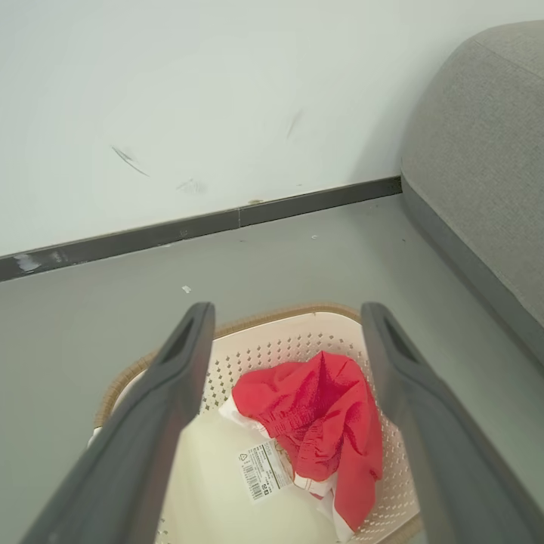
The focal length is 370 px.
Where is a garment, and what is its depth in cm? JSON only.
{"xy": [304, 403], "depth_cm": 39.9}
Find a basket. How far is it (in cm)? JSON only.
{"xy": [210, 514], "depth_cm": 38.7}
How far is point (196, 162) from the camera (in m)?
0.577
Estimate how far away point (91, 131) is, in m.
0.485
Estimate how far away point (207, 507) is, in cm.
39.1
